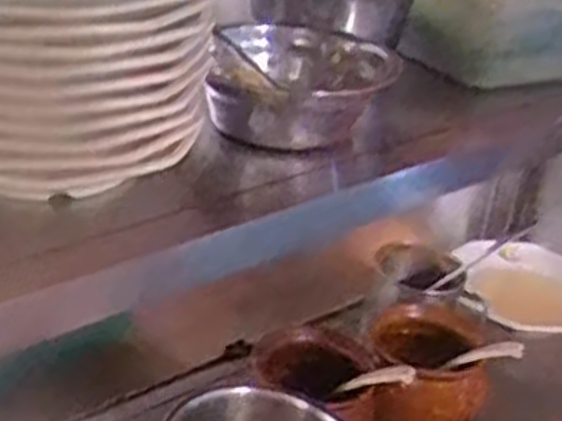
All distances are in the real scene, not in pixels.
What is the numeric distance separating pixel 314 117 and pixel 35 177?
0.602ft

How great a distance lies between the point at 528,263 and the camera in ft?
3.840

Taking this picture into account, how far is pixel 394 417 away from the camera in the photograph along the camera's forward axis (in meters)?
0.879

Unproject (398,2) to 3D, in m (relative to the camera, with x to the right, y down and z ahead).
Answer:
(0.082, -0.148, 0.712)

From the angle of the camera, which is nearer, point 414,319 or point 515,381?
point 414,319

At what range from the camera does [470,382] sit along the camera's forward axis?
875mm

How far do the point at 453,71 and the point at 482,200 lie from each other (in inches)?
16.28

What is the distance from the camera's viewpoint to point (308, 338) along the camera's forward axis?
857 millimetres

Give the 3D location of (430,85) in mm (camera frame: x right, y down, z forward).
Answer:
(117, -99, 793)

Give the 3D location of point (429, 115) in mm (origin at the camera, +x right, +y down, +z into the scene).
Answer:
(122, -79, 834)

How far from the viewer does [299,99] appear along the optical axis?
58.4 centimetres

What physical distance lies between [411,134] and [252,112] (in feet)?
1.009

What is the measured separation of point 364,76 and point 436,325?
14.57 inches

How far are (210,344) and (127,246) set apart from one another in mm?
516

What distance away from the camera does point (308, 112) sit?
58.8 cm

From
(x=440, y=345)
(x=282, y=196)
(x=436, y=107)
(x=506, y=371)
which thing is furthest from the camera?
(x=506, y=371)

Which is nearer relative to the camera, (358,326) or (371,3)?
(371,3)

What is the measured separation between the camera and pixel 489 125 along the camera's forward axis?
81.3cm

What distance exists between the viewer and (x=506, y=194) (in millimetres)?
1163

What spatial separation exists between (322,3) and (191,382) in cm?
37.4

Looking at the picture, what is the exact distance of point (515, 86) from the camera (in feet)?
2.414

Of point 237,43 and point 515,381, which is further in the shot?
point 515,381

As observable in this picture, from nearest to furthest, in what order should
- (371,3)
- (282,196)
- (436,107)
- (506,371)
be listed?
(282,196) < (371,3) < (436,107) < (506,371)
